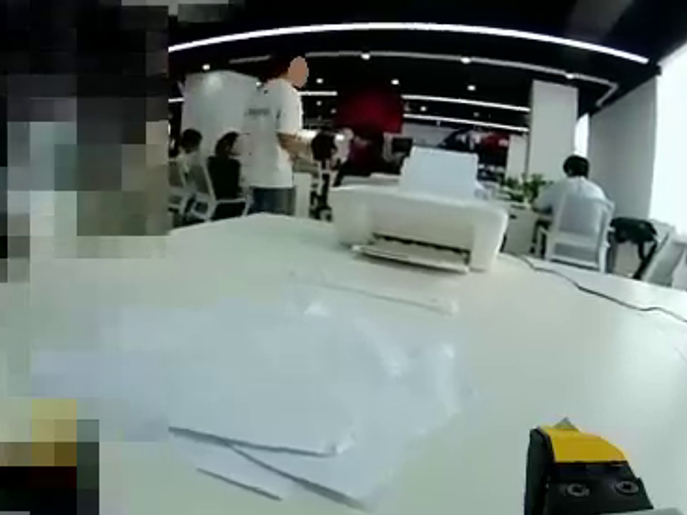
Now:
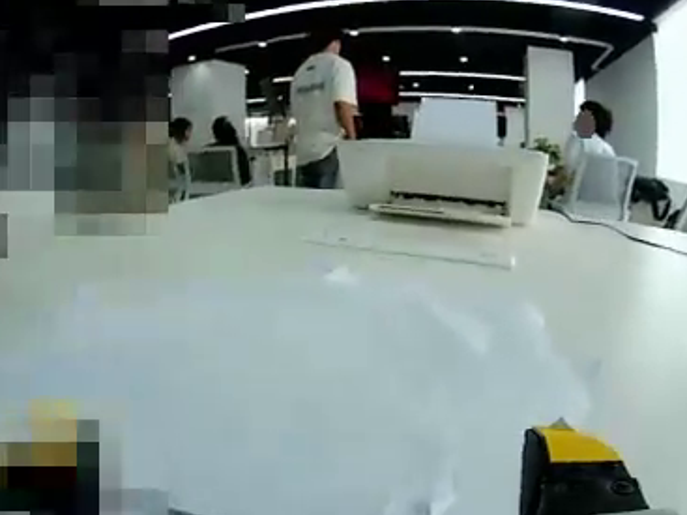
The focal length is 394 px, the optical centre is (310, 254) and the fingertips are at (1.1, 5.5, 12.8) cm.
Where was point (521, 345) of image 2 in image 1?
[427, 375]
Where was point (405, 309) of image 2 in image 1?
[355, 340]
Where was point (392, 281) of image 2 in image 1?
[352, 318]
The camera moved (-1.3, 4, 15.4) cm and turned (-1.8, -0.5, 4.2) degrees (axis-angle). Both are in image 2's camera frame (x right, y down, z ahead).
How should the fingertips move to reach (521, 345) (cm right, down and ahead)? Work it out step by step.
Same point in image 1: (427, 375)
Lens distortion: too large to triangulate
Estimated depth ≈ 24.8 cm
Right of the camera ≈ 15.1 cm
Down from the camera ≈ 6.5 cm
Offset = (right, down, depth) − fingertips = (15.1, 6.5, 24.8) − (1.1, 5.5, 12.8) = (14.0, 1.0, 12.0) cm
Between the fingers? no
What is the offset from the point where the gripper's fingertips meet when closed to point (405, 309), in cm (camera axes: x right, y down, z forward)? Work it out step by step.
Same point in image 1: (355, 340)
Lens distortion: small
Corrected for the turn = (355, 340) rotated by (1.8, 0.5, -4.2) degrees = (364, 324)
Parallax in x = 364 − 405 = -41 px
Pixels from centre = 364 − 310 = 54 px
Depth = (focal length × move right − pixels from centre × move ahead) / parallax = (394 × (-1.3) − 54 × 15.4) / (-41) = (-512.2 − 831.6) / (-41) = -1343.8 / (-41) = 32.8 cm
Right of the camera ≈ 8.1 cm
Down from the camera ≈ 4.7 cm
Offset = (right, down, depth) − fingertips = (8.1, 4.7, 32.8) − (1.1, 5.5, 12.8) = (7.0, -0.8, 20.0) cm
Between the fingers? no
